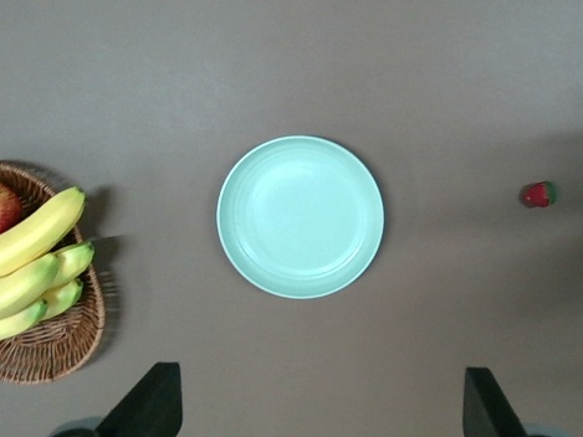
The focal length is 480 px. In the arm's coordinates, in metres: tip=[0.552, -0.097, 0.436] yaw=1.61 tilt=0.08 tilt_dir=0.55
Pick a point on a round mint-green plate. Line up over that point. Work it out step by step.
Round mint-green plate: pixel (301, 219)
Going straight down, the gripper lands at: (331, 208)
Error right in the picture ~ -0.037 m
Error up in the picture ~ -0.013 m
Picture right, in the arm's axes = (cos(yaw), sin(yaw)) = (cos(1.61), sin(1.61)) = (-0.039, 0.999)
Picture up, in the arm's axes = (-sin(yaw), cos(yaw)) = (-0.999, -0.039)
Move = error right * picture right + error up * picture up = -0.037 * (-0.039, 0.999) + (-0.013) * (-0.999, -0.039) = (0.014, -0.036) m
Target = tip + move = (0.552, -0.097) + (0.014, -0.036) = (0.566, -0.133) m
Length of the move = sqrt(0.014**2 + (-0.036)**2) = 0.039 m
Lined up before the move (within 0.02 m)? 0.039 >= 0.02, so no
